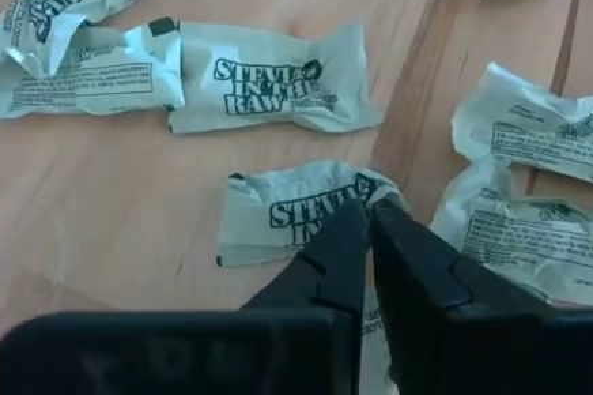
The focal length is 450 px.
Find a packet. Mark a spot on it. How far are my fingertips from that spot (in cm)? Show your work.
Where the fingertips would meet: at (377, 222), depth ≈ 10.9 cm
Packet: at (263, 76), depth ≈ 12.4 cm
Ahead = object depth − fingertip depth = 12.4 − 10.9 = 1.5 cm
Right of the fingertips ≈ -3.0 cm
Down from the fingertips ≈ -3.8 cm
Distance = √(ahead² + right² + down²) = √(1.5² + (-3.0)² + (-3.8)²) = 5.1 cm
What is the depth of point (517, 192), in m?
0.119
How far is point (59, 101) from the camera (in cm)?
11.5
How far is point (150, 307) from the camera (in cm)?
10.8
